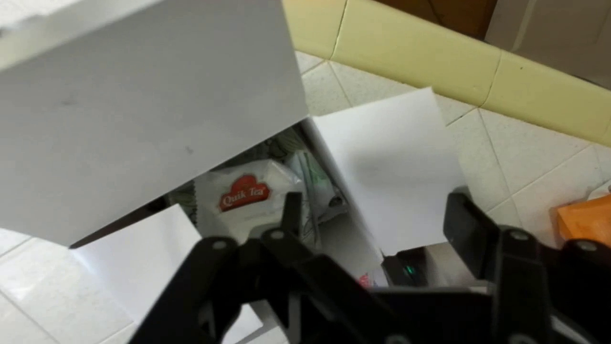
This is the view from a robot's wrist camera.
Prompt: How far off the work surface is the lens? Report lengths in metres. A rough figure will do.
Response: The camera is at 0.29 metres.

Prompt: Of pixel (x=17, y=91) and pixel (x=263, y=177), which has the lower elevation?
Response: It's pixel (x=263, y=177).

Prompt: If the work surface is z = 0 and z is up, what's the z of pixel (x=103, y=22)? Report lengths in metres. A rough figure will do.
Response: Its height is 0.18 metres.

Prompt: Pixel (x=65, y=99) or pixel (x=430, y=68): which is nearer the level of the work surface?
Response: Pixel (x=430, y=68) is lower.

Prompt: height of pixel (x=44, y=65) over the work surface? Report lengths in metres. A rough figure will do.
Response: Its height is 0.18 metres.

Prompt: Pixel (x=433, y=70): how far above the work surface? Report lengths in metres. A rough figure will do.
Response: It's 0.00 metres up.

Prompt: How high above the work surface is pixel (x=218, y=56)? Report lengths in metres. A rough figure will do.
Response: It's 0.17 metres up.

